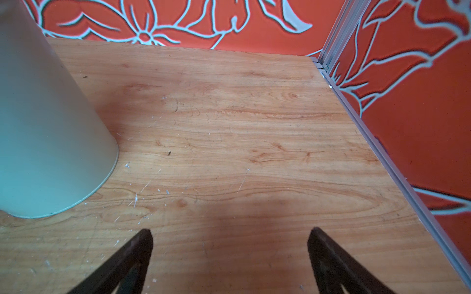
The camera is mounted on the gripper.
sideways and up-down gripper shift to the mint-green cylinder (m; positive means right and down): [-0.133, -0.029]
TCP to the mint-green cylinder along tool axis (m): 0.049
